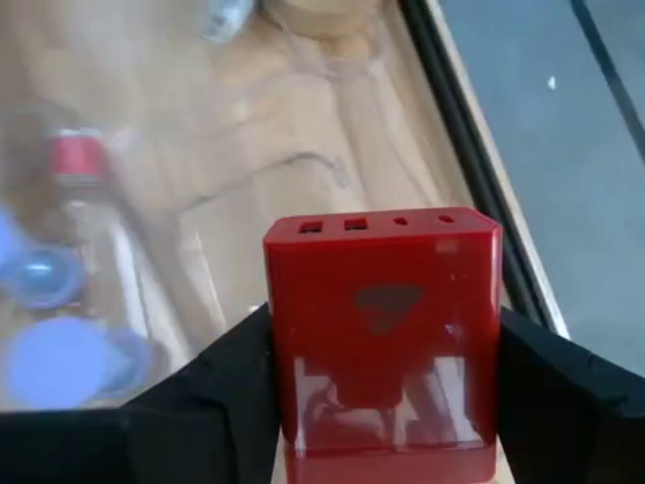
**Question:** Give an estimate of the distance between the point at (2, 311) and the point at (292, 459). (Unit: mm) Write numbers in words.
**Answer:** Three hundred millimetres

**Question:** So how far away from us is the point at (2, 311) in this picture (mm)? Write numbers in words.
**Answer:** Three hundred two millimetres

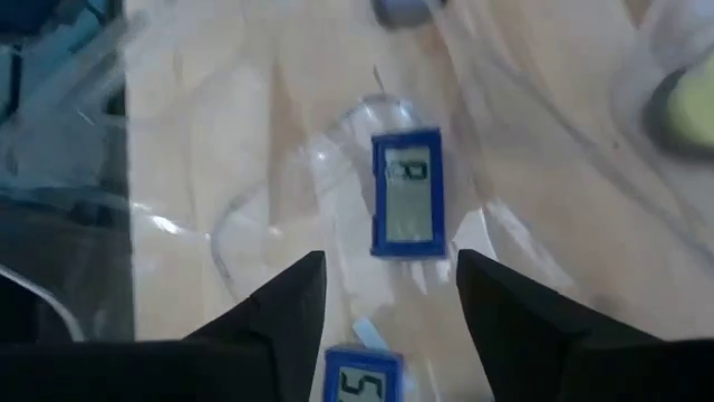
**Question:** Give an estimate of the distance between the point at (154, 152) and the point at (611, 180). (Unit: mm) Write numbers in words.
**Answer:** Two hundred seventy millimetres

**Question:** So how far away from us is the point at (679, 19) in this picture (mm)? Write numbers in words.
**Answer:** One hundred seventy-one millimetres

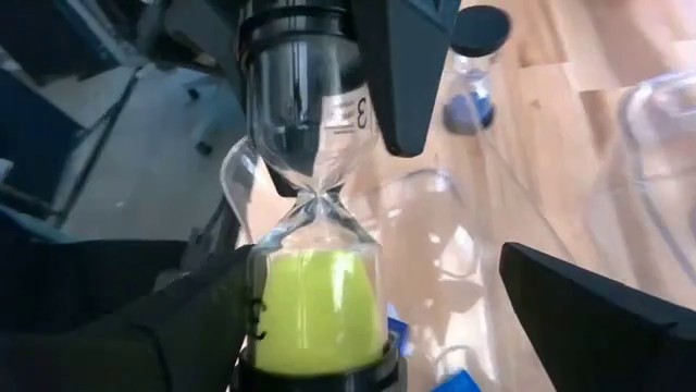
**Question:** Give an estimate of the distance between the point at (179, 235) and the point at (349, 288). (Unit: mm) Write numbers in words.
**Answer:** One thousand three hundred seventy-seven millimetres

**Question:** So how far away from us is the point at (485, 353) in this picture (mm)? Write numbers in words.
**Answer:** Two hundred thirty-five millimetres

